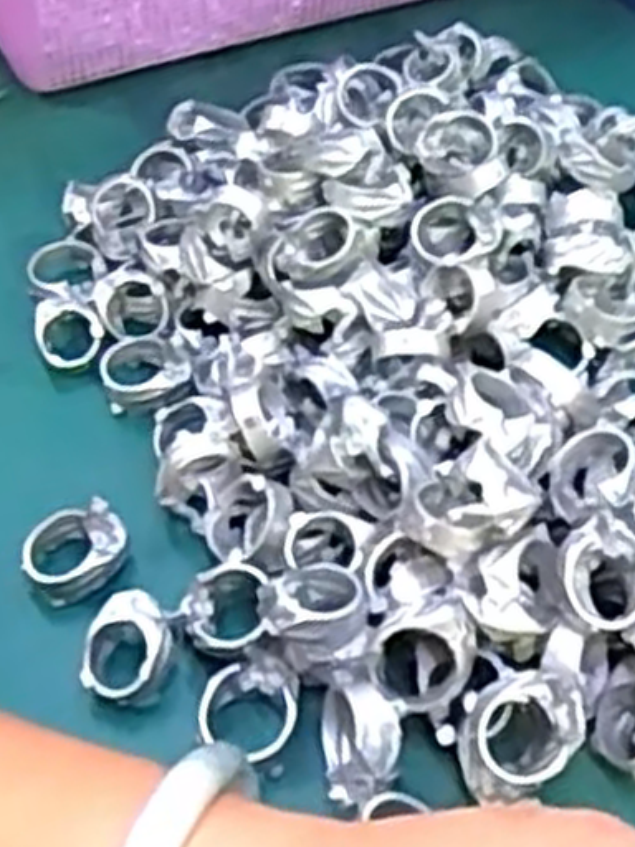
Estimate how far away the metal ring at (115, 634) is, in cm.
32.9
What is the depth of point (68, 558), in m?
0.348
